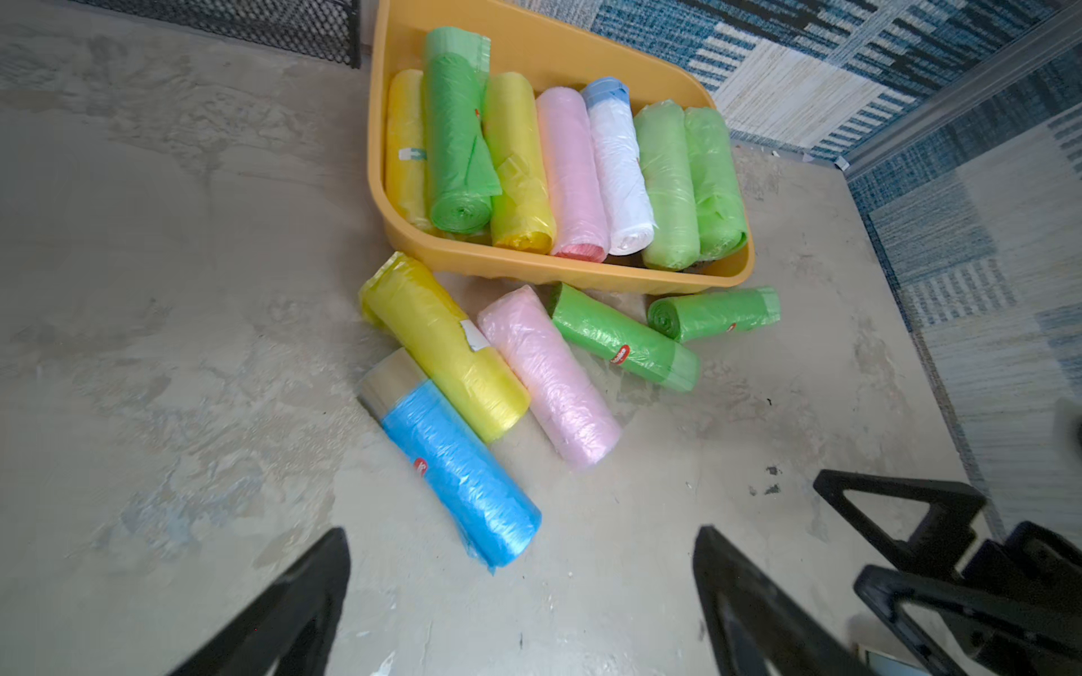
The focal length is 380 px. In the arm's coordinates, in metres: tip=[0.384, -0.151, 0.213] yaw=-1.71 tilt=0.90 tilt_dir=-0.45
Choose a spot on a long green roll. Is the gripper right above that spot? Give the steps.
Long green roll: at (620, 338)
Spot straight below the gripper: (424, 507)
Error right in the picture ≈ 0.142 m
Error up in the picture ≈ 0.120 m
Picture right, in the arm's axes = (cos(yaw), sin(yaw)) = (cos(-1.71), sin(-1.71)) = (-0.139, -0.990)
Picture up, in the arm's axes = (-sin(yaw), cos(yaw)) = (0.990, -0.139)
Move = error right · picture right + error up · picture up = 0.142 · (-0.139, -0.990) + 0.120 · (0.990, -0.139) = (0.099, -0.157) m
Target = tip + move = (0.384, -0.151) + (0.099, -0.157) = (0.483, -0.308) m
Length of the move = √(0.099² + (-0.157)²) = 0.186 m
Lined up (within 0.02 m)? 0.186 ≥ 0.02, so no
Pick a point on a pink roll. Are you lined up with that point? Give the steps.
Pink roll: at (550, 375)
Spot straight below the gripper: (424, 507)
Error right in the picture ≈ 0.076 m
Error up in the picture ≈ 0.083 m
Picture right, in the arm's axes = (cos(yaw), sin(yaw)) = (cos(-1.71), sin(-1.71)) = (-0.139, -0.990)
Picture up, in the arm's axes = (-sin(yaw), cos(yaw)) = (0.990, -0.139)
Move = error right · picture right + error up · picture up = 0.076 · (-0.139, -0.990) + 0.083 · (0.990, -0.139) = (0.072, -0.087) m
Target = tip + move = (0.384, -0.151) + (0.072, -0.087) = (0.456, -0.238) m
Length of the move = √(0.072² + (-0.087)²) = 0.113 m
Lined up (within 0.02 m)? 0.113 ≥ 0.02, so no
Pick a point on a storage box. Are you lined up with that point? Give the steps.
Storage box: at (562, 274)
Spot straight below the gripper: (424, 507)
Error right in the picture ≈ 0.080 m
Error up in the picture ≈ 0.154 m
Picture right, in the arm's axes = (cos(yaw), sin(yaw)) = (cos(-1.71), sin(-1.71)) = (-0.139, -0.990)
Picture up, in the arm's axes = (-sin(yaw), cos(yaw)) = (0.990, -0.139)
Move = error right · picture right + error up · picture up = 0.080 · (-0.139, -0.990) + 0.154 · (0.990, -0.139) = (0.141, -0.101) m
Target = tip + move = (0.384, -0.151) + (0.141, -0.101) = (0.525, -0.252) m
Length of the move = √(0.141² + (-0.101)²) = 0.173 m
Lined up (within 0.02 m)? 0.173 ≥ 0.02, so no
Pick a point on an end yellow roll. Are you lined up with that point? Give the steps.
End yellow roll: at (404, 145)
Spot straight below the gripper: (424, 507)
Error right in the picture ≈ -0.043 m
Error up in the picture ≈ 0.237 m
Picture right, in the arm's axes = (cos(yaw), sin(yaw)) = (cos(-1.71), sin(-1.71)) = (-0.139, -0.990)
Picture up, in the arm's axes = (-sin(yaw), cos(yaw)) = (0.990, -0.139)
Move = error right · picture right + error up · picture up = -0.043 · (-0.139, -0.990) + 0.237 · (0.990, -0.139) = (0.241, 0.010) m
Target = tip + move = (0.384, -0.151) + (0.241, 0.010) = (0.625, -0.141) m
Length of the move = √(0.241² + 0.010²) = 0.241 m
Lined up (within 0.02 m)? 0.241 ≥ 0.02, so no
